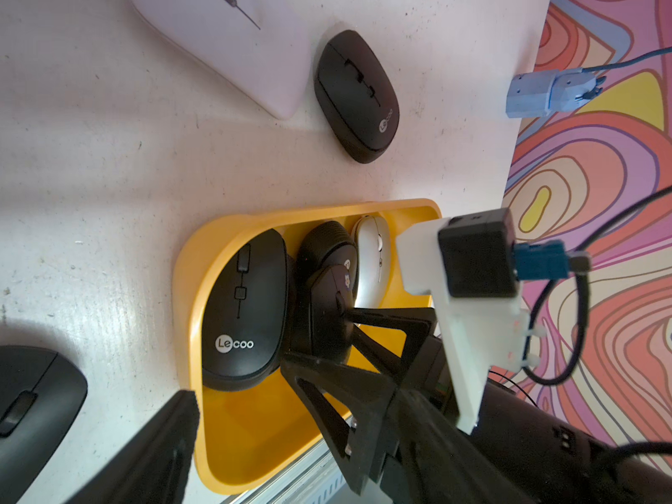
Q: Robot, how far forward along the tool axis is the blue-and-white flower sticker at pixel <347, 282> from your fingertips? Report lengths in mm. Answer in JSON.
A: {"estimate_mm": 132}
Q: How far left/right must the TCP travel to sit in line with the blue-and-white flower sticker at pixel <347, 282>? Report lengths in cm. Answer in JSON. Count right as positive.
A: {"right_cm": 4.4}
